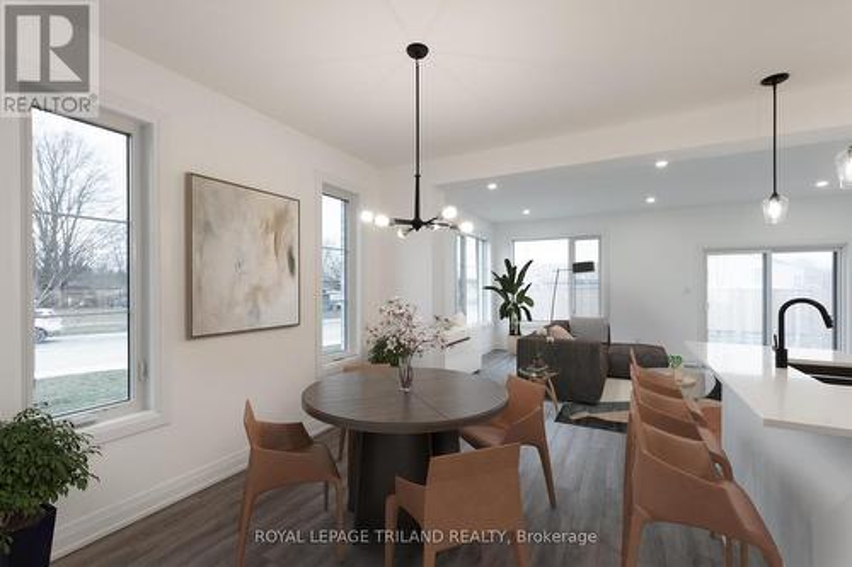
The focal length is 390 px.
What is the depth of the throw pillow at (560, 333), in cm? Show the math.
Edge pixels: (547, 335), (573, 337)
Real size ≈ 37.1 cm
Size in the image = √((573 - 547)² + (337 - 335)²) = 26 px
Distance = focal length · real size / size in the image = 390 · 37.1 / 26 = 556.5 cm
